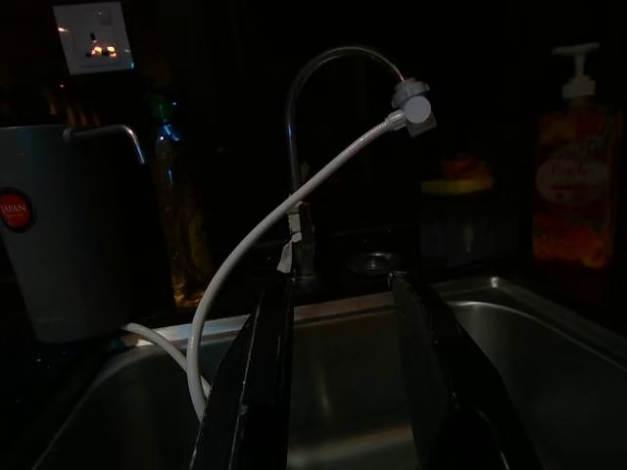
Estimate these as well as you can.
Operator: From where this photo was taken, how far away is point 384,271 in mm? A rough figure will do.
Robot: 571 mm
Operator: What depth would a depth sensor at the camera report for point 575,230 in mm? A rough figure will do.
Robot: 513 mm
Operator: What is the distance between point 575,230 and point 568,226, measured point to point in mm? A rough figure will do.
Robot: 9 mm
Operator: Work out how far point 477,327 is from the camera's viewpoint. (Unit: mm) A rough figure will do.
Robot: 509 mm
